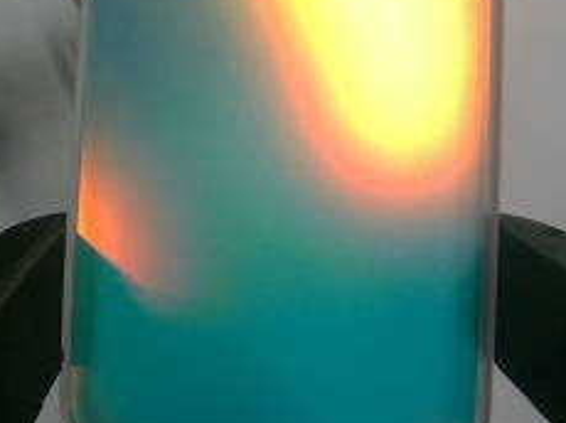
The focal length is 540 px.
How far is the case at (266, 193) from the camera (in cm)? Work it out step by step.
True span ≈ 6.3 cm
Opposite edges: (79, 188), (494, 201)
Span in the image = √((494 - 79)² + (201 - 188)²) = 415 px
Distance from the camera = focal length · true span / span in the image = 540 · 6.3 / 415 = 8.2 cm
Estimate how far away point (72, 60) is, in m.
0.414
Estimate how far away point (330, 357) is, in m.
0.080
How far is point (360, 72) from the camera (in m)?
0.078
